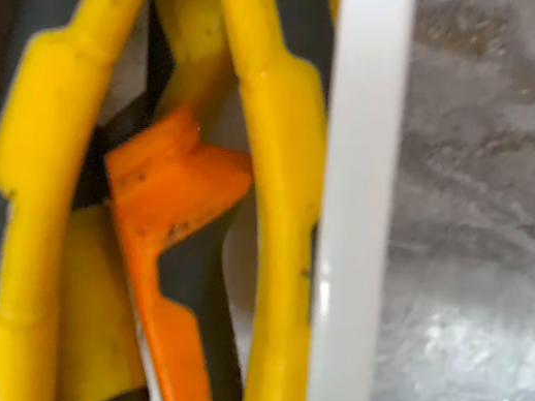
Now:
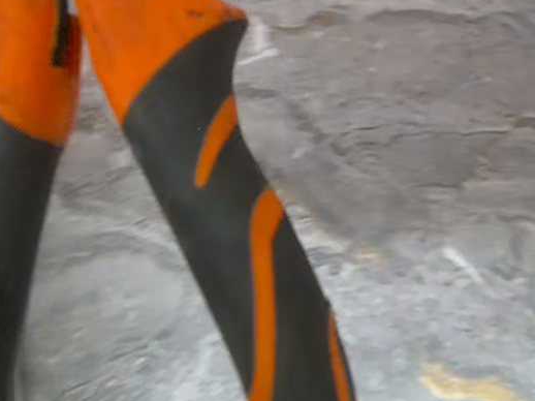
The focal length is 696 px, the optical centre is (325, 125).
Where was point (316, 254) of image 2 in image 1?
out of view
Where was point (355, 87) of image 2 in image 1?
out of view
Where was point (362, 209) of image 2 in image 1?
out of view
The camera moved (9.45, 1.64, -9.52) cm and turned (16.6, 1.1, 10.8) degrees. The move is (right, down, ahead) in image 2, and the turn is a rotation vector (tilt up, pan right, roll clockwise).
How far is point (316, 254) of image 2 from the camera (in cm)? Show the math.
In image 1: out of view, so can't triangulate
Depth by eye: about 20.3 cm
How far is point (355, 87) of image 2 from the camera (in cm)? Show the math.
In image 1: out of view, so can't triangulate
Depth by eye: about 20.2 cm
